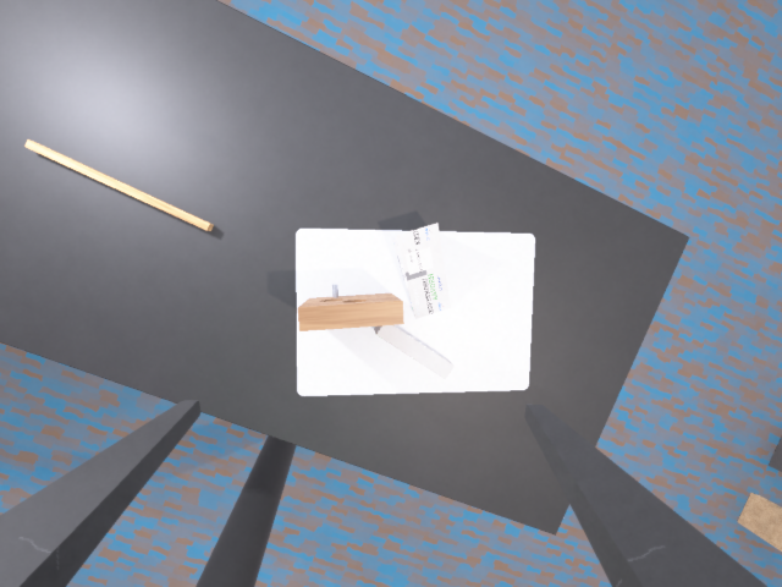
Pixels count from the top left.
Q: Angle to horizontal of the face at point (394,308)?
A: About 1 degree
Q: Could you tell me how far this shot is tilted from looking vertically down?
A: About 8 degrees
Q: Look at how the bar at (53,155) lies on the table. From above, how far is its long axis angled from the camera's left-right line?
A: About 25 degrees
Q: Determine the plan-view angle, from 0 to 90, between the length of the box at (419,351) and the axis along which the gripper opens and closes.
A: About 34 degrees
